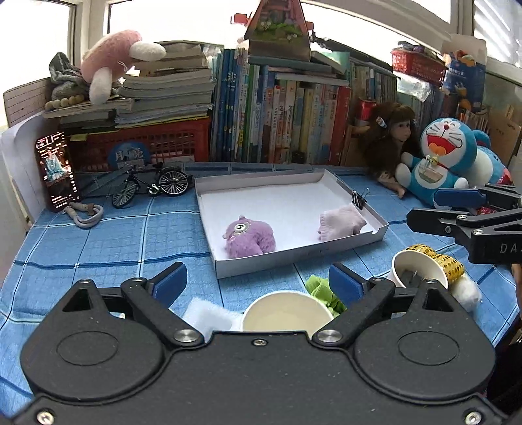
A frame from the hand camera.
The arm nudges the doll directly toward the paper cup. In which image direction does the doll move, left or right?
left
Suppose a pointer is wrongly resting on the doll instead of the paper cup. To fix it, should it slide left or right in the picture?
left
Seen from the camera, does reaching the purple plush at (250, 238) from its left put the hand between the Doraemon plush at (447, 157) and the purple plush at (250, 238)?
no
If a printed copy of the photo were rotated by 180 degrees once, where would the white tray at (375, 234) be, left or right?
left
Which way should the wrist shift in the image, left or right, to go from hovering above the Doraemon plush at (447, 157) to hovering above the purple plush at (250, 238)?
left
